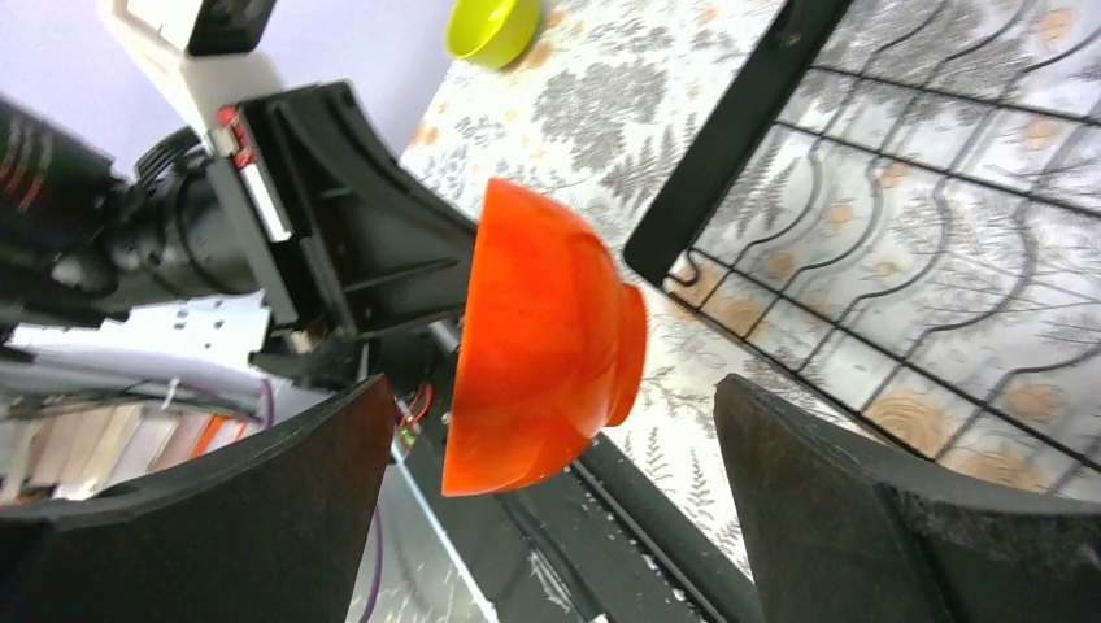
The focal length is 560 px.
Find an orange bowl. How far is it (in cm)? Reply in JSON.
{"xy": [552, 349], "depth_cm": 15.5}
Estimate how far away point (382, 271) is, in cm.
23.6
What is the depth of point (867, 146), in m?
0.32
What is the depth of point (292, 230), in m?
0.21
